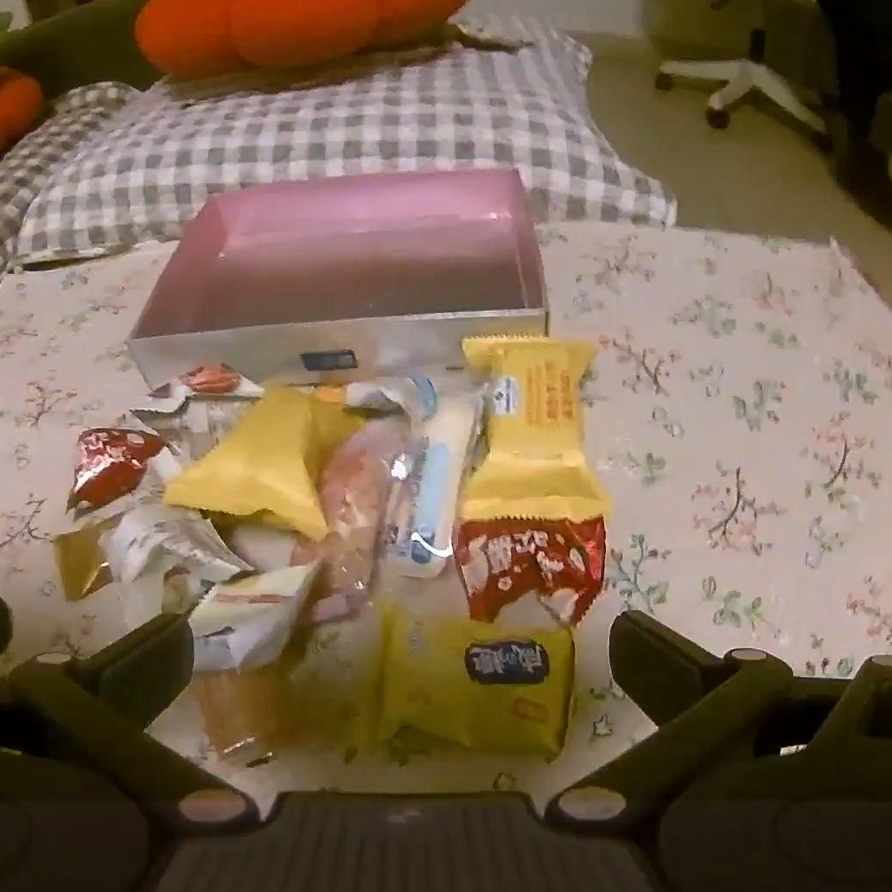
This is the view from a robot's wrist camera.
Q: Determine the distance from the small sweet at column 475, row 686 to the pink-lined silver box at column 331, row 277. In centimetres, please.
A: From the small sweet at column 475, row 686 to the pink-lined silver box at column 331, row 277 it is 32.7cm.
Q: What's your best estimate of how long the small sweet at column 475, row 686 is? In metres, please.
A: The physical length of the small sweet at column 475, row 686 comes to roughly 0.073m.
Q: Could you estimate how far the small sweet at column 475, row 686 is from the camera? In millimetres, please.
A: Relative to the camera, the small sweet at column 475, row 686 sits at a depth of 227mm.
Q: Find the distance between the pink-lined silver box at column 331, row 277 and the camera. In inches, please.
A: The pink-lined silver box at column 331, row 277 lies at roughly 17.9in from the camera.
